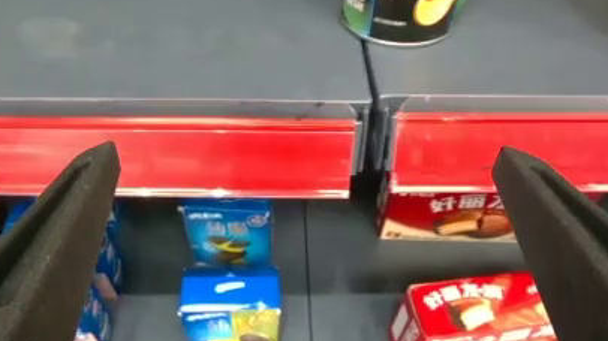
(1) Which sits further from the lens, point (553, 105) or point (80, 290)? Tell me briefly.
Solution: It would be point (553, 105).
(2) Point (358, 44) — depth in cm? A rough figure will do. Tell me briefly.
Solution: 27 cm.
(3) Judge whether point (515, 114) lies more than 40 cm away from the camera. (Y/N)
Solution: N.
(4) Point (589, 217) and point (574, 74): which one is nearer to the camera? Tell me briefly.
Solution: point (589, 217)
(5) Measure point (553, 105) to point (515, 114), straight line. Use cm. A rough figure will do. Tell me briefly.
Solution: About 2 cm apart.
(6) Please determine how far apart point (358, 44) and point (370, 302) are. Use cm. A rough figure will do. Tell me briefly.
Solution: That's roughly 44 cm.
